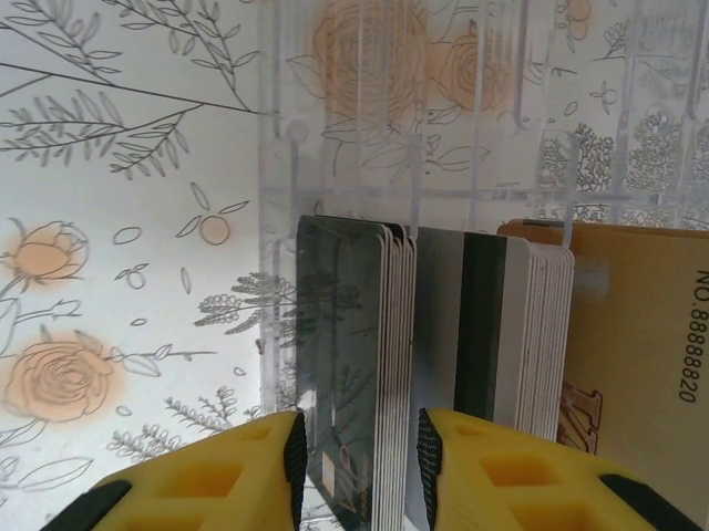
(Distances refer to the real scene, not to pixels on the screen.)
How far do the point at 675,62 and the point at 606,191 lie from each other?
0.064m

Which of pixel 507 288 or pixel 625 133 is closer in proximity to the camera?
pixel 507 288

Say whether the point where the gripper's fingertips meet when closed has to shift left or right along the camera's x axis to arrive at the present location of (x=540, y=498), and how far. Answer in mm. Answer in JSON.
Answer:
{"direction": "right", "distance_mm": 24}

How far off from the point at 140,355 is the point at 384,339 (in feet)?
0.281

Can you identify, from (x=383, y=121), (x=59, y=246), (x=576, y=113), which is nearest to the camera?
(x=59, y=246)

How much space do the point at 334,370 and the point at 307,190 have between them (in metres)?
0.061

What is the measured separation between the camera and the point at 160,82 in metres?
0.128

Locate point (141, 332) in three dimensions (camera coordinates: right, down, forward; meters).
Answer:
(-0.069, 0.021, 0.137)

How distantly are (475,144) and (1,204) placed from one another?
0.153 meters

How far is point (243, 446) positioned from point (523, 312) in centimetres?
6.1

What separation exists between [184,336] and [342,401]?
0.195 ft

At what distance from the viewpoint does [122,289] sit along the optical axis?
133 millimetres

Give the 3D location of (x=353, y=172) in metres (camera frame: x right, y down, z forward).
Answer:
(-0.001, -0.032, 0.150)

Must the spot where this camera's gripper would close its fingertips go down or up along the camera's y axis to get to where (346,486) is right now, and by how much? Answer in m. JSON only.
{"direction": "down", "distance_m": 0.024}

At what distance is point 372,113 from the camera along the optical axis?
148 millimetres

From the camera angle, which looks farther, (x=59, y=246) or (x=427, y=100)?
(x=427, y=100)

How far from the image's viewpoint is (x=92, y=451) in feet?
0.451

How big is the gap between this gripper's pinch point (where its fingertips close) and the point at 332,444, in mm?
35

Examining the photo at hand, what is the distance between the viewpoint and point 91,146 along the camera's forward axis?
125 mm

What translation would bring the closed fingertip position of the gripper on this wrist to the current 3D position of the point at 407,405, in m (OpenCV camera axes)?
(0.011, -0.002, 0.012)

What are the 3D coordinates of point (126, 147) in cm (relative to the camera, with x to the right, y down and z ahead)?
(-6.9, -3.5, 12.8)

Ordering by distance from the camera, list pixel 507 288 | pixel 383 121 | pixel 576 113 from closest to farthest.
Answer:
1. pixel 507 288
2. pixel 383 121
3. pixel 576 113

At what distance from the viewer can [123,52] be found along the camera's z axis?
0.406 ft

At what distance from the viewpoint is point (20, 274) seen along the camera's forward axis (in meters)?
0.124

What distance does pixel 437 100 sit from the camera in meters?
0.155

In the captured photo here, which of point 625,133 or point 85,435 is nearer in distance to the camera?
point 85,435

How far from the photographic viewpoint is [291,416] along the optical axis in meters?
0.086
